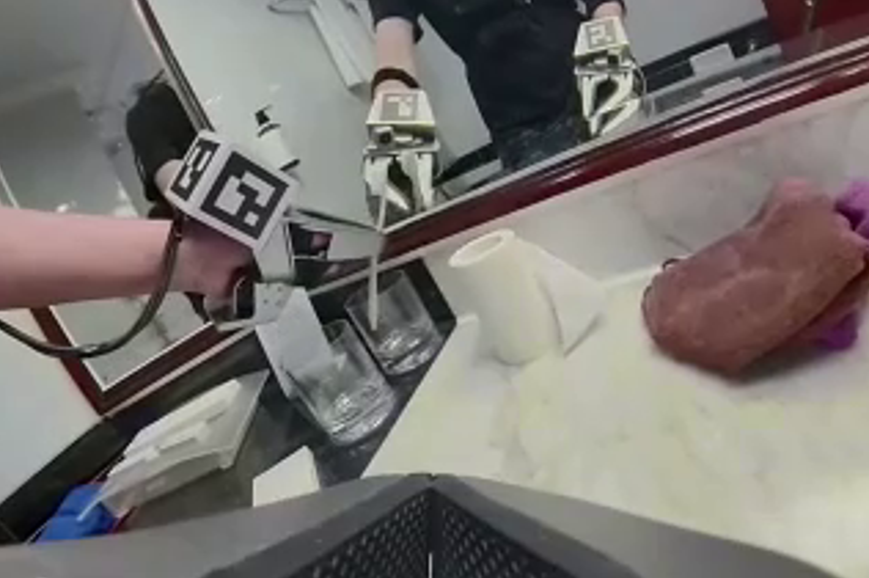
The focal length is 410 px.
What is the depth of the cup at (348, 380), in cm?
38.5
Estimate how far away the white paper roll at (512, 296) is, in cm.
33.9
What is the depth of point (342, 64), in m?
1.338
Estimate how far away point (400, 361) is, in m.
0.437
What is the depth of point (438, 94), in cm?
183.5
